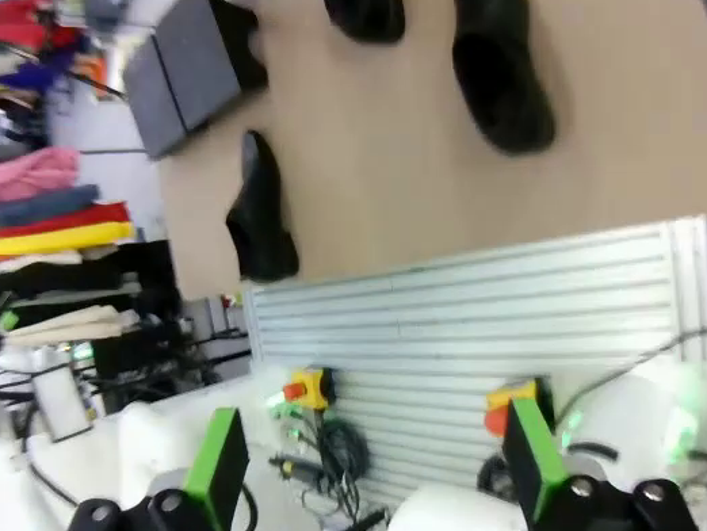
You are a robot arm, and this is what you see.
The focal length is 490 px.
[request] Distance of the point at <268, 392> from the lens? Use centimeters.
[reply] 108.0 centimeters
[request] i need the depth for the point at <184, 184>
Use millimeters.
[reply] 1105 millimeters
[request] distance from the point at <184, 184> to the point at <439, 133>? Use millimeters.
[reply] 717 millimeters
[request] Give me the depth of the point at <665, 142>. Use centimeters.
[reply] 40.4 centimeters
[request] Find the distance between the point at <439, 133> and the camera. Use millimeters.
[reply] 596 millimeters
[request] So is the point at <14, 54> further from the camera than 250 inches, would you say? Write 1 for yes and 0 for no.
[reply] 0
